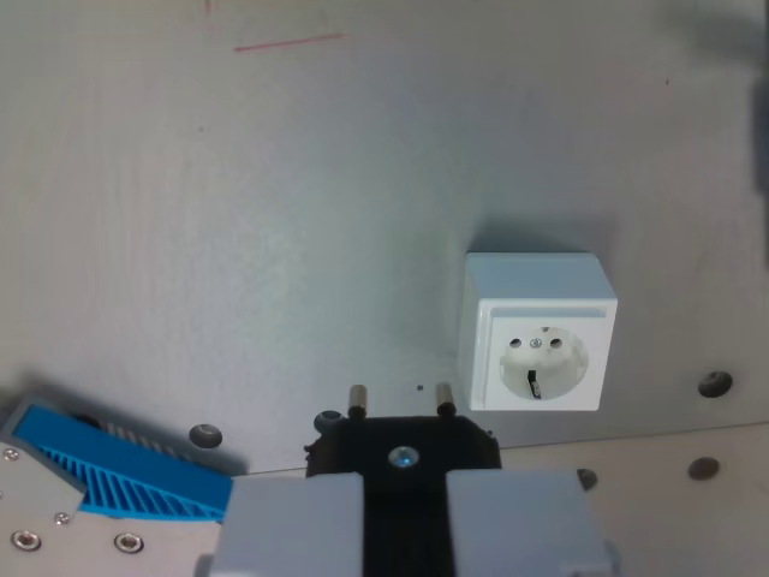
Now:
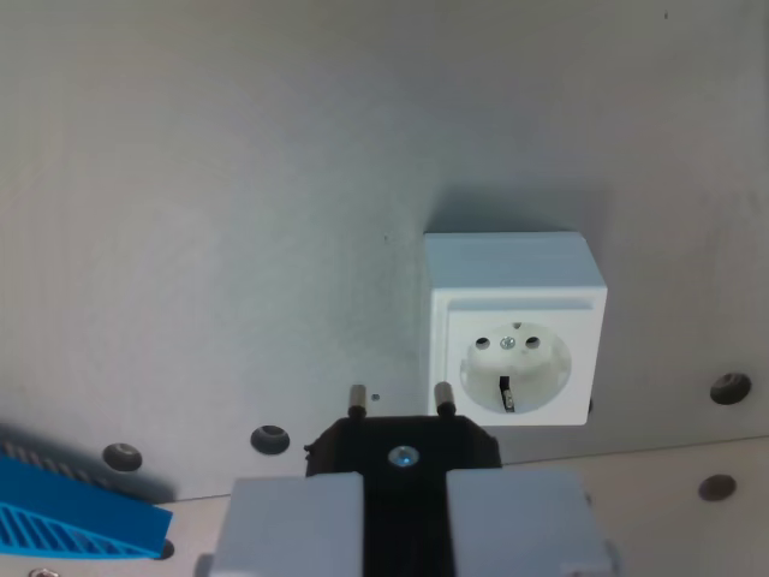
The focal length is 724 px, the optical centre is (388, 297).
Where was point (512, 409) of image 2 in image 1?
[539, 396]
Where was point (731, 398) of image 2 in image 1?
[715, 392]
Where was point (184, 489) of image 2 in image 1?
[254, 464]
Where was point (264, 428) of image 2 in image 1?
[324, 413]
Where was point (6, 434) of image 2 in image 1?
[108, 415]
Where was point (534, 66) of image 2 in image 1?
[560, 123]
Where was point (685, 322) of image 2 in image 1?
[678, 329]
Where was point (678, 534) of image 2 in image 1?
[670, 509]
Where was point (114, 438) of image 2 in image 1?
[200, 420]
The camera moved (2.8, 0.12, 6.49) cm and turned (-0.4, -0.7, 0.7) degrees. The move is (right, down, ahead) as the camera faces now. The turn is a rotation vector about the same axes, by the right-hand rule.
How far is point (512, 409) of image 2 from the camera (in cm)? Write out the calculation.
Same point in image 1: (539, 396)
Lens distortion: small
Without the rotation = (539, 396) rotated by (0.4, 0.7, -0.7) degrees = (549, 389)
Shift in x = 549 - 512 = 37 px
Pixels from centre = 549 - 388 = 161 px
Depth = (focal length * move right - pixels from centre * move ahead) / shift = (724 * 2.8 - 161 * 6.49) / 37 = (2027.2 - 1044.89) / 37 = 982.31 / 37 = 26.5 cm
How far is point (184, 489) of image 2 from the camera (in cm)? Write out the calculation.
Same point in image 1: (254, 464)
Lens distortion: small
Without the rotation = (254, 464) rotated by (0.4, 0.7, -0.7) degrees = (265, 460)
Shift in x = 265 - 184 = 81 px
Pixels from centre = 265 - 388 = -123 px
Depth = (focal length * move right - pixels from centre * move ahead) / shift = (724 * 2.8 - (-123) * 6.49) / 81 = (2027.2 - (-798.27)) / 81 = 2825.47 / 81 = 34.9 cm
